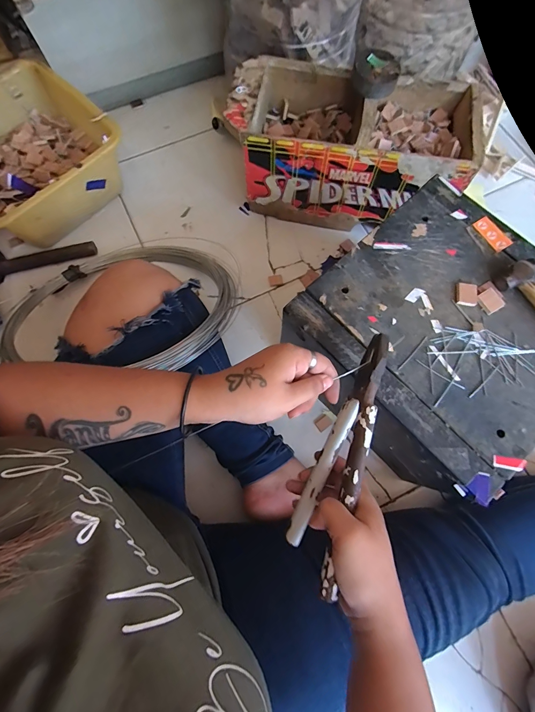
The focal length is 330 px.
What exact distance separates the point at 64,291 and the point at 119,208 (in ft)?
0.641

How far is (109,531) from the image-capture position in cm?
19.5

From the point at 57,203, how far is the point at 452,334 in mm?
618

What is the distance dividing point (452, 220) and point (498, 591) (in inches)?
16.99

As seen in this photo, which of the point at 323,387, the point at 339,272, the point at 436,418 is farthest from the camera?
the point at 339,272

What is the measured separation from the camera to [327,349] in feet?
1.158

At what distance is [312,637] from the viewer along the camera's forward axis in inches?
12.78

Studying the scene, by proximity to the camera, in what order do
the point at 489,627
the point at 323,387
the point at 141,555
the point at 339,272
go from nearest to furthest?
the point at 141,555 → the point at 323,387 → the point at 339,272 → the point at 489,627

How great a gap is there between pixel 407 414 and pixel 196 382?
0.215m

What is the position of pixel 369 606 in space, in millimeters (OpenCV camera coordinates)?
(70, 172, 224)

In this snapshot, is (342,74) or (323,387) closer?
(323,387)

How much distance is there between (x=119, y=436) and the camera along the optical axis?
0.898ft

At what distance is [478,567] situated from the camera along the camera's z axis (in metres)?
0.367

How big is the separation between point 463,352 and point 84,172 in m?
0.615

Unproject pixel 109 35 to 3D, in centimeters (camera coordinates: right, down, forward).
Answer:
(-28.7, -58.2, 59.2)

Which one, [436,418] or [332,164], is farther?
[332,164]

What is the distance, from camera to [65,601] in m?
0.164

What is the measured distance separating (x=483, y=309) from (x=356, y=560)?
29.7 cm

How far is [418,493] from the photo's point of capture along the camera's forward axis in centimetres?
50.8

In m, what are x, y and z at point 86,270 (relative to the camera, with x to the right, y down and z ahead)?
(-0.322, -0.152, 0.580)

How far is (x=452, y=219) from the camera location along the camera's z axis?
0.398 metres

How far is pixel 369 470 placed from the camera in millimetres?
517
